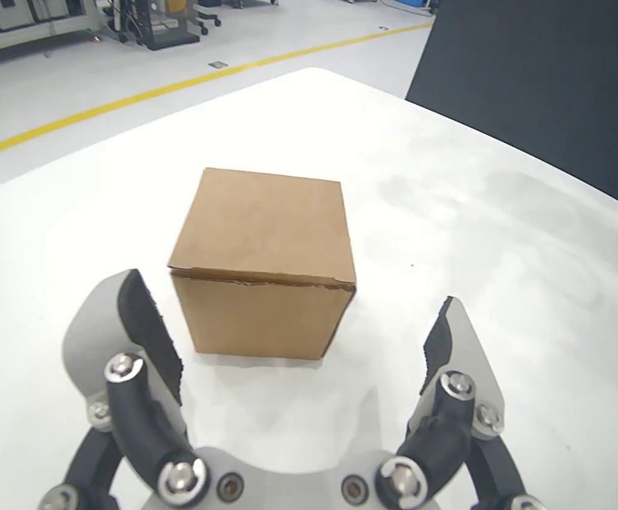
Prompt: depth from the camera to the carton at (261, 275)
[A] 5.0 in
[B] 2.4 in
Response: [A] 5.0 in

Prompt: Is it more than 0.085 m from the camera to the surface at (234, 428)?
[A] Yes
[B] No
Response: [A] Yes

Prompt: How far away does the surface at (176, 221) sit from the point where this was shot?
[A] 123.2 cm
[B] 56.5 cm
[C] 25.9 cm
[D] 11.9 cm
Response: [C] 25.9 cm

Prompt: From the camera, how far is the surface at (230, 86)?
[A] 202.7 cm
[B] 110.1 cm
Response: [A] 202.7 cm

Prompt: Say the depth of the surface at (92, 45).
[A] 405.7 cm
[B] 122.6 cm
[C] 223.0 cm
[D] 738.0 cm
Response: [C] 223.0 cm

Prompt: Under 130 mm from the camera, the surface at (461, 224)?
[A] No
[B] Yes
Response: [A] No

